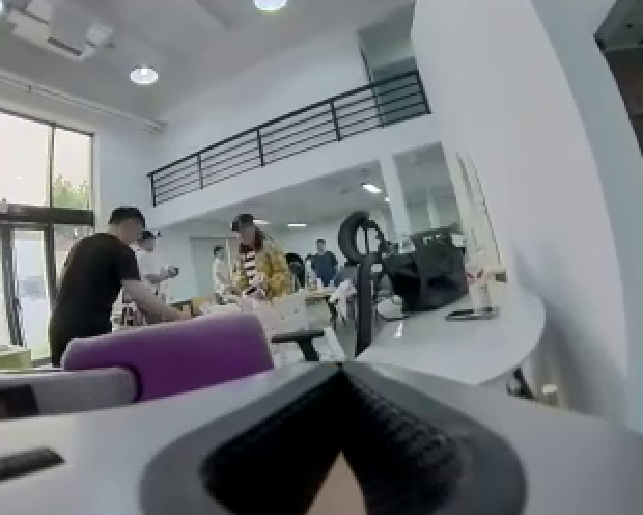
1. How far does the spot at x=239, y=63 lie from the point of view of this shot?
The z-distance from the camera to the spot at x=239, y=63 is 537 cm.
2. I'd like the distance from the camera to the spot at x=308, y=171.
The spot at x=308, y=171 is at a depth of 483 cm.
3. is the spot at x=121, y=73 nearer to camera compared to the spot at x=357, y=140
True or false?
false
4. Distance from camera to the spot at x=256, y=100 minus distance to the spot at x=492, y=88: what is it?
Seen from the camera, the spot at x=256, y=100 lies further off than the spot at x=492, y=88 by about 439 cm.
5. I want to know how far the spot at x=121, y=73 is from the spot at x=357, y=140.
The 3D distance between the spot at x=121, y=73 and the spot at x=357, y=140 comes to 523 cm.
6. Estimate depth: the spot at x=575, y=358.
The camera's distance to the spot at x=575, y=358 comes out to 70 cm.
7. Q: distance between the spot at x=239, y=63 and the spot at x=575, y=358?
The vector from the spot at x=239, y=63 to the spot at x=575, y=358 has a length of 660 cm.
